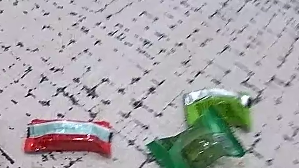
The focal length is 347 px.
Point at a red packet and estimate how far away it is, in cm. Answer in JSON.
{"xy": [69, 135], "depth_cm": 28.3}
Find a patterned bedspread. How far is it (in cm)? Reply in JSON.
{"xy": [173, 34], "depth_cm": 40.1}
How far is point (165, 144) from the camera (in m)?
0.286
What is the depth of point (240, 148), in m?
0.265
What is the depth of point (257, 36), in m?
0.412
